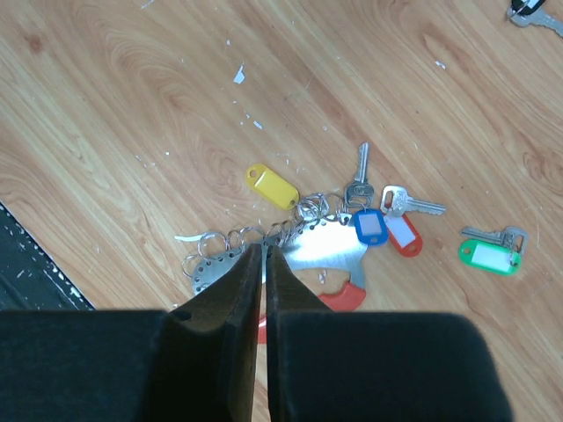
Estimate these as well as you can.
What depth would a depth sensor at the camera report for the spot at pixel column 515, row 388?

~28.7 centimeters

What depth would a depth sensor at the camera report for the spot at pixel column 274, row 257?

~13.0 centimeters

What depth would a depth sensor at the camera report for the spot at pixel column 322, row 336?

~3.2 centimeters

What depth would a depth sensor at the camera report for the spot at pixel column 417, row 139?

~27.5 centimeters

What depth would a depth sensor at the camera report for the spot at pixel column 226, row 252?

~28.5 centimeters

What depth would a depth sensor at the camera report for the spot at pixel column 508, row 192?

~27.5 centimeters

